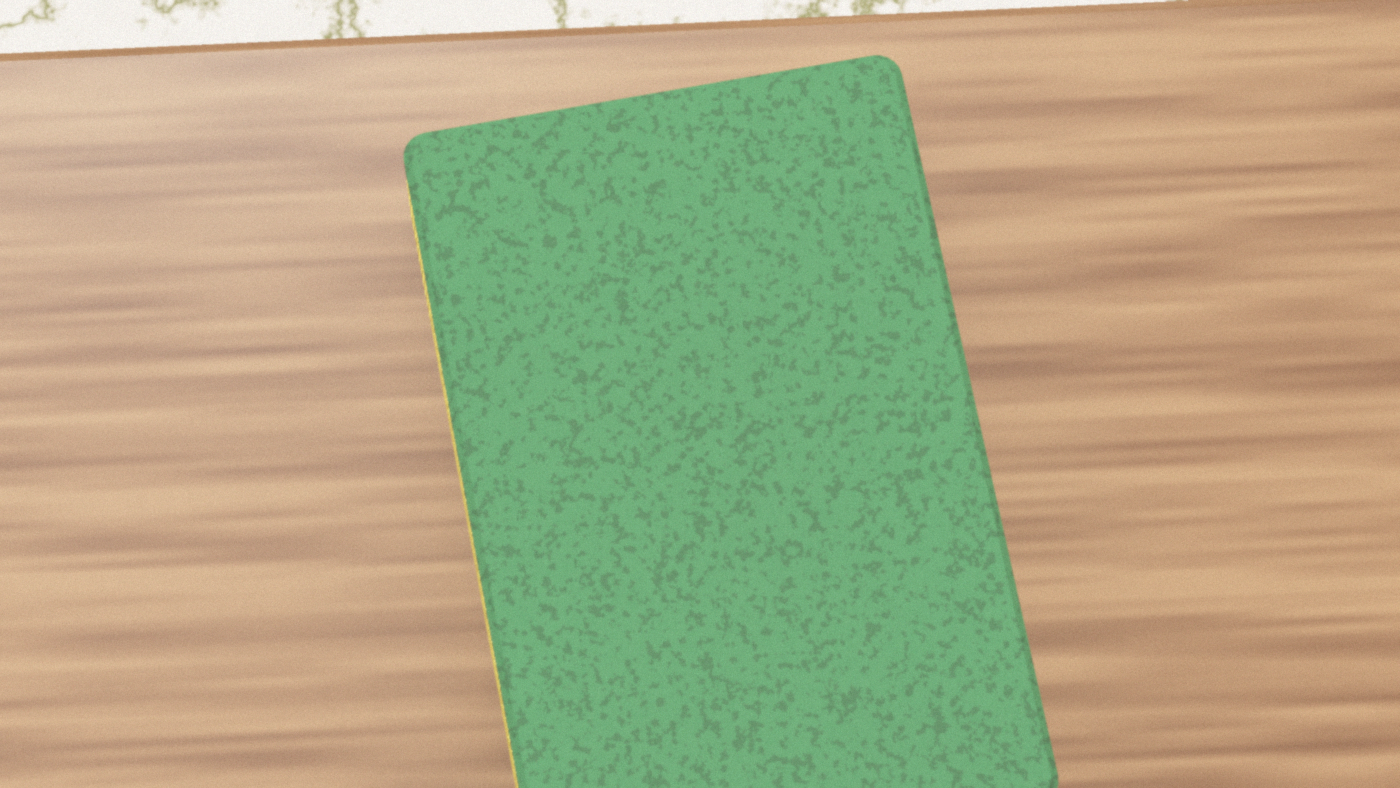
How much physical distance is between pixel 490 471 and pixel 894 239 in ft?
0.19

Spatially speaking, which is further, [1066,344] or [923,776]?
[1066,344]

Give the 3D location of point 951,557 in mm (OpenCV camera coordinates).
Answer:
(30, 20, 497)

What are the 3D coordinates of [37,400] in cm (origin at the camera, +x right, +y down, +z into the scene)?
(-8.4, 0.1, 52.5)

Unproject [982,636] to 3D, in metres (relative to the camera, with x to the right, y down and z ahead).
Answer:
(0.034, 0.029, 0.494)

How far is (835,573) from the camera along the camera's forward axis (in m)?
0.50

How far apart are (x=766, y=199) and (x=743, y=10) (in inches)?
37.90

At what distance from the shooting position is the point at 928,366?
0.50 metres

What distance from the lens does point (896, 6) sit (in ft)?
4.82

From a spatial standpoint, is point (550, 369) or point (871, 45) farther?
point (871, 45)

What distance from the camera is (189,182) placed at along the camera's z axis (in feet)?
1.75

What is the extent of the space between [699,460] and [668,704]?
30 millimetres

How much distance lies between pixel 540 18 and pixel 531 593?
98.2cm

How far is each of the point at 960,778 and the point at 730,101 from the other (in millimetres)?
89

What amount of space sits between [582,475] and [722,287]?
0.03 metres

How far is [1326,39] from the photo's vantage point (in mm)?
544

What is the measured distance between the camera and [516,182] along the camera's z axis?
51.0cm

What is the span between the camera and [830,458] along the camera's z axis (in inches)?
19.68

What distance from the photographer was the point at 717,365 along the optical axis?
1.651 feet

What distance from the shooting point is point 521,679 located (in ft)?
1.61
